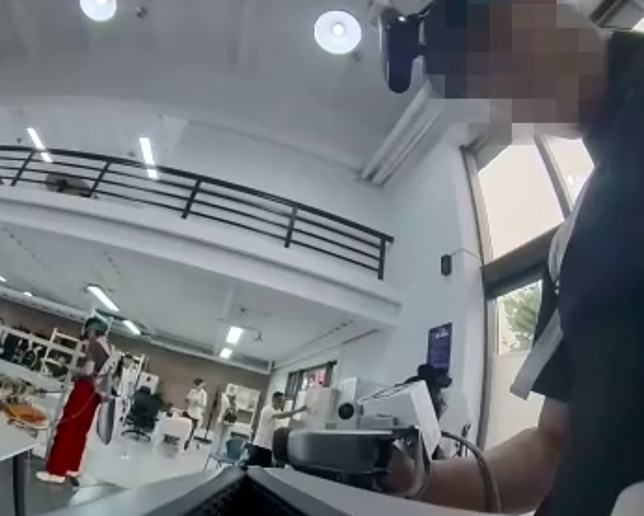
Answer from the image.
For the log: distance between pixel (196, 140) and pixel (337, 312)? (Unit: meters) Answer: I'd say 3.324 m.
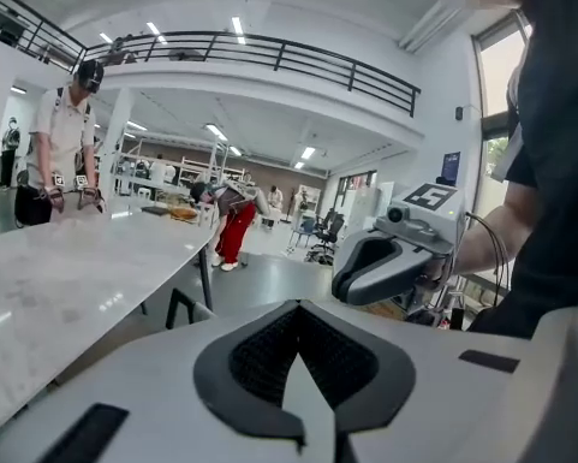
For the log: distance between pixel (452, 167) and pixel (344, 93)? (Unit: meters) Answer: I'd say 1.966 m.
